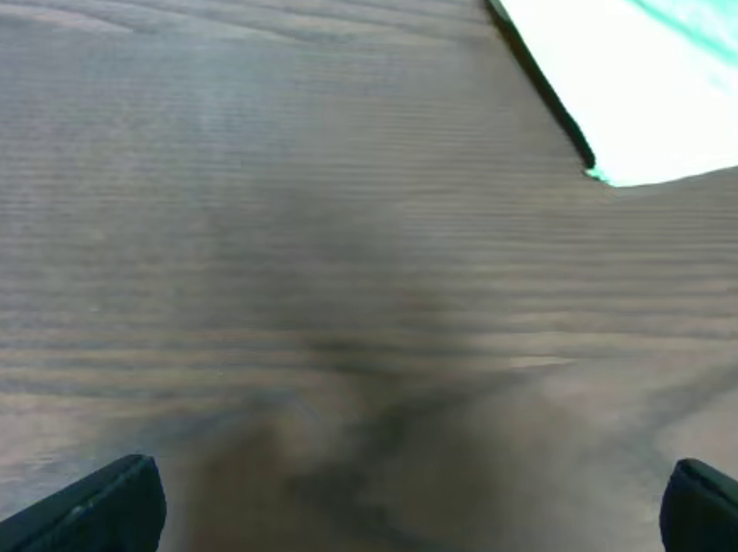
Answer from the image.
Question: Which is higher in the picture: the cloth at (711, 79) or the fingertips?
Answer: The cloth at (711, 79).

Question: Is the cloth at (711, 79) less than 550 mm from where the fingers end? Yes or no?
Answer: Yes.

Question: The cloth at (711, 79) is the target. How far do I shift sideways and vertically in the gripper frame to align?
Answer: Right by 176 mm, up by 45 mm.

